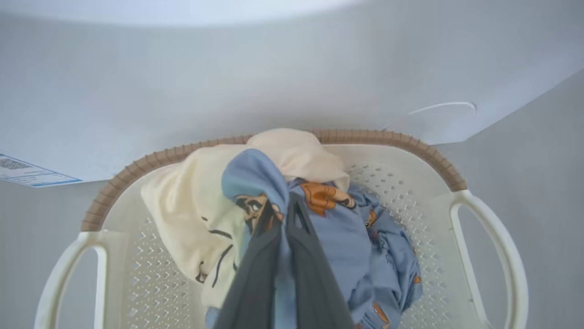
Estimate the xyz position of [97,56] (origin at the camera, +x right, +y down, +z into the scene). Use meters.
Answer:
(-0.088, -0.047, 0.098)

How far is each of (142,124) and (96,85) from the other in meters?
0.042

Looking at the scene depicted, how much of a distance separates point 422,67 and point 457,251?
0.476 ft

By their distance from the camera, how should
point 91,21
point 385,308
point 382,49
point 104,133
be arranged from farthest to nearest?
point 385,308
point 104,133
point 382,49
point 91,21

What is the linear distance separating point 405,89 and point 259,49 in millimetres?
112

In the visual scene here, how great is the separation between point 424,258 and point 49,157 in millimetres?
337

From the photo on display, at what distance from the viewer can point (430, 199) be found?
0.625 ft

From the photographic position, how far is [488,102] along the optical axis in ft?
0.664

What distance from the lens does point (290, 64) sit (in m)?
0.122

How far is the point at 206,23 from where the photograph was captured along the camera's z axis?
0.094 meters

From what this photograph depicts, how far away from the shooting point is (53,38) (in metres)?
0.088

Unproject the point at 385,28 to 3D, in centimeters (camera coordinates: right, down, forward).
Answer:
(4.7, -6.5, 10.8)

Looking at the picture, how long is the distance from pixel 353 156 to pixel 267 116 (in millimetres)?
83

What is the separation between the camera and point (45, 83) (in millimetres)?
104

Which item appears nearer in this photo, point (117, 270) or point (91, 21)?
point (91, 21)

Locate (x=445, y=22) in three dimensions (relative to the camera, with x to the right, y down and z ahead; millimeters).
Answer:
(79, -70, 110)

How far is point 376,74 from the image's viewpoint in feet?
0.465

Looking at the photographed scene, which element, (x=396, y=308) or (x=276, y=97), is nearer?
(x=276, y=97)

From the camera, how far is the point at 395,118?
0.679 ft

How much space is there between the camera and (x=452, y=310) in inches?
7.04

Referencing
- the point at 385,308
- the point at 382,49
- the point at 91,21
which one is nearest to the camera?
the point at 91,21

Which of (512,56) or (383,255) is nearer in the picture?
(512,56)

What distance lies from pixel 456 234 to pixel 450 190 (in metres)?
0.036
